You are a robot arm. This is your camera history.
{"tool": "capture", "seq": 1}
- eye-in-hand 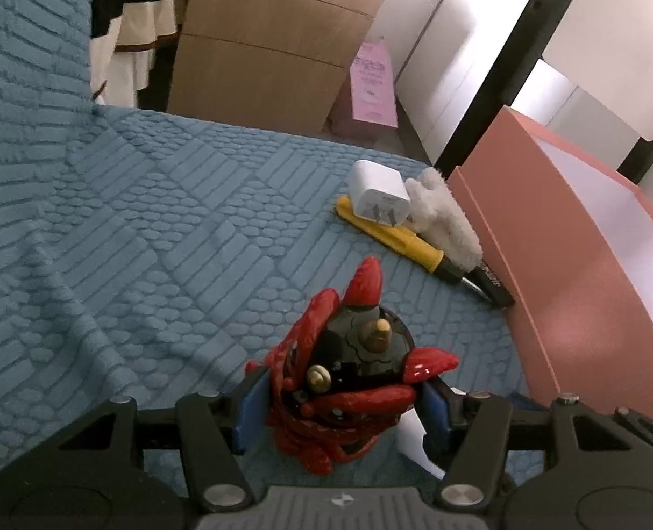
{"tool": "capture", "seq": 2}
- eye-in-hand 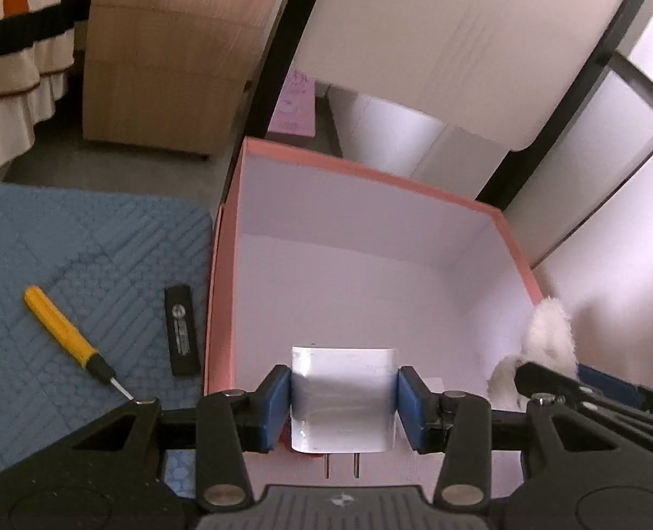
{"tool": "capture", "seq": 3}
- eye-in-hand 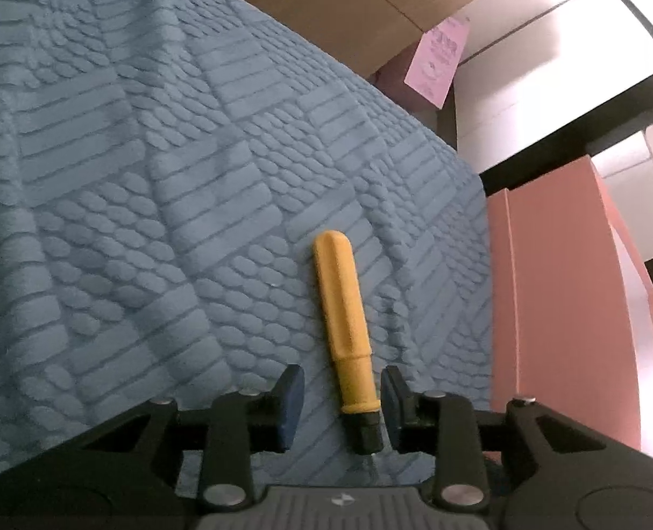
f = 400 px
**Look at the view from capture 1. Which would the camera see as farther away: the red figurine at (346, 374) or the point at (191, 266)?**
point at (191, 266)

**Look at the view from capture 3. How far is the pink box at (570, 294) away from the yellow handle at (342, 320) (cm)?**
18.1

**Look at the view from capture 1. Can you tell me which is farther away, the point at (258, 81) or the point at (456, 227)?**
point at (258, 81)

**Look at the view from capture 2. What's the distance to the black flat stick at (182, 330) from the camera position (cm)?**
32.4

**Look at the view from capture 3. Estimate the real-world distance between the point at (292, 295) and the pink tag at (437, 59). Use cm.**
105.6

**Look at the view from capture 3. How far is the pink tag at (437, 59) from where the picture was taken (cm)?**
101.1

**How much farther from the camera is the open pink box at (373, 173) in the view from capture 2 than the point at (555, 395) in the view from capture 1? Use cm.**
13.9

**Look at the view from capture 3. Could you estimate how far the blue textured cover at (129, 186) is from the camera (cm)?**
16.9

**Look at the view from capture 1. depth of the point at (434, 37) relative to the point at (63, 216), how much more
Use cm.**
91.6

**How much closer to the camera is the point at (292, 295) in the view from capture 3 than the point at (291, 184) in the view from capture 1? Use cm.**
13.2

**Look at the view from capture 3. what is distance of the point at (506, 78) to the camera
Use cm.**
102.1

